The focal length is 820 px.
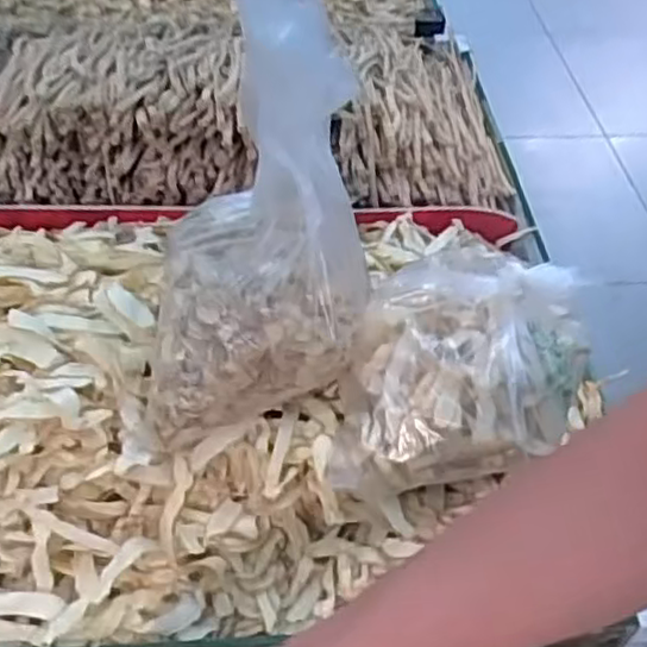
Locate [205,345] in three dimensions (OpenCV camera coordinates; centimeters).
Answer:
(-7.1, 1.3, 49.0)

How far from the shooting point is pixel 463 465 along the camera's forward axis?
49.9 cm

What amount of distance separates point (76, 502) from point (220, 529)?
0.317ft

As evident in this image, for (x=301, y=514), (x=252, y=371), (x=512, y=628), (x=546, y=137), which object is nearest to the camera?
(x=512, y=628)

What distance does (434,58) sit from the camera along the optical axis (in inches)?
39.74

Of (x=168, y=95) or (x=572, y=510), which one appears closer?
(x=572, y=510)

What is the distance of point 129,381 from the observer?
547 mm

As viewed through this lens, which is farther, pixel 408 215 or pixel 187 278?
pixel 408 215

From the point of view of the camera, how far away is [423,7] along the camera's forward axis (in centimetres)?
114.3

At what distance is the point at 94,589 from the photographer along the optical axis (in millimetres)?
513

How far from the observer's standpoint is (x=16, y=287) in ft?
1.94

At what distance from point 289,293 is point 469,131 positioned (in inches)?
18.46

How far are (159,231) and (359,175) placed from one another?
193 mm

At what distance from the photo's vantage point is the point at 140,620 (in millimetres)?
524

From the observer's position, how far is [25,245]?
0.62m

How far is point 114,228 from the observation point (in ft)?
2.42

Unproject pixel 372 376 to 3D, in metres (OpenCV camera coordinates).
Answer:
(0.031, 0.034, 0.524)

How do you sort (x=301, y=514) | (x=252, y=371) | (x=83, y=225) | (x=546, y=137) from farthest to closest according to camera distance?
(x=546, y=137) > (x=83, y=225) > (x=301, y=514) > (x=252, y=371)

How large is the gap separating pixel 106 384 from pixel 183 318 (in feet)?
0.27

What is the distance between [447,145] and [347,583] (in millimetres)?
468

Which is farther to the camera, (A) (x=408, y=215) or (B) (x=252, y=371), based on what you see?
(A) (x=408, y=215)

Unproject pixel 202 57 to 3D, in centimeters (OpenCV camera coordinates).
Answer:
(-12.4, -27.3, 84.1)

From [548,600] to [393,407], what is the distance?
17.9 cm
